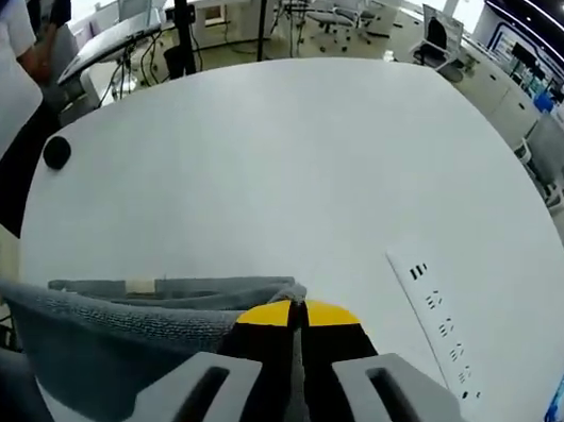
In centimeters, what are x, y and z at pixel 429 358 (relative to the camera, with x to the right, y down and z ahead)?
(16.2, 17.0, 17.0)

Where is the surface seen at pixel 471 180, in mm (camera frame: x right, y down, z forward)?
(346, -52, 298)

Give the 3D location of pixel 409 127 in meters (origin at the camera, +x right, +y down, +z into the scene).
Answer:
(0.233, -0.153, 0.344)

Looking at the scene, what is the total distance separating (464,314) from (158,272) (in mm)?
367

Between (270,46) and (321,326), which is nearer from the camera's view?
(321,326)

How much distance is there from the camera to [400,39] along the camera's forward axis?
87.01 inches

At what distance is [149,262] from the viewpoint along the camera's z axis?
0.684 ft

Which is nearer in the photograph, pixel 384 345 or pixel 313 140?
pixel 384 345

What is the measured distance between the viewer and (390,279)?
216mm

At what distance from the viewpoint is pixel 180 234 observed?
22.6 centimetres

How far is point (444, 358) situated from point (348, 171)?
0.902 feet

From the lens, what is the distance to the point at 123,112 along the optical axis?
1.066ft

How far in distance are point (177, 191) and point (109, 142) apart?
0.642ft

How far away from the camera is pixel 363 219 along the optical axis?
0.249 m

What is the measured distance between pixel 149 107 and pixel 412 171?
1.511ft

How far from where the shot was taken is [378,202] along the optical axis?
0.261m

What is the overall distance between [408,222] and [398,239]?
1.21 inches

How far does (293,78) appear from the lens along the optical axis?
386mm

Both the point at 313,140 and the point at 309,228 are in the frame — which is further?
the point at 313,140

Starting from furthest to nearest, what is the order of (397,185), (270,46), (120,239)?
(270,46) → (397,185) → (120,239)

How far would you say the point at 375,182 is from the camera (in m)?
0.276

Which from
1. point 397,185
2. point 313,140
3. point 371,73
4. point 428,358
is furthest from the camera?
point 371,73
